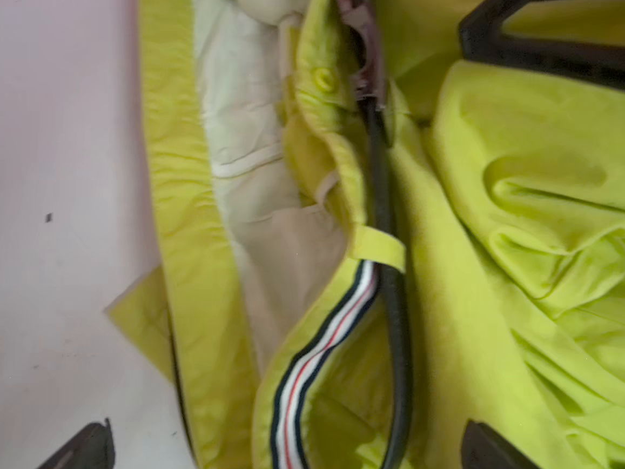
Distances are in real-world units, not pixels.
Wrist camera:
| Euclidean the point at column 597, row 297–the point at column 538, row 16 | 132mm |
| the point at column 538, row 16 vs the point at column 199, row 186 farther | the point at column 199, row 186 |
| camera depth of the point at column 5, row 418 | 193mm |
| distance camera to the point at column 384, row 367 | 185mm |
